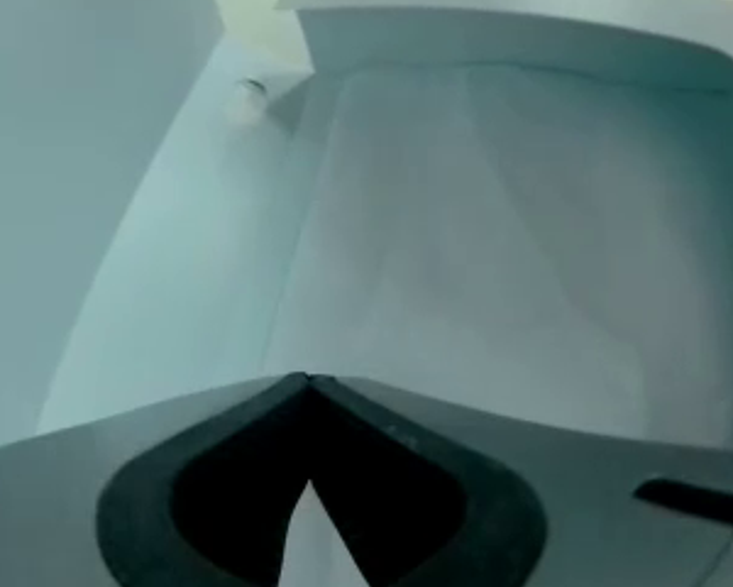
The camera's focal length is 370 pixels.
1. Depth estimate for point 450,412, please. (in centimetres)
Roughly 9.4 cm.
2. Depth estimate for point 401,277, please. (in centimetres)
Roughly 13.6 cm.
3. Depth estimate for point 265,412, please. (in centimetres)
Roughly 9.0 cm.
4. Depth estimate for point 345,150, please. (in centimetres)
Roughly 15.2 cm.
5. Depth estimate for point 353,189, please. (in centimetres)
Roughly 14.7 cm.
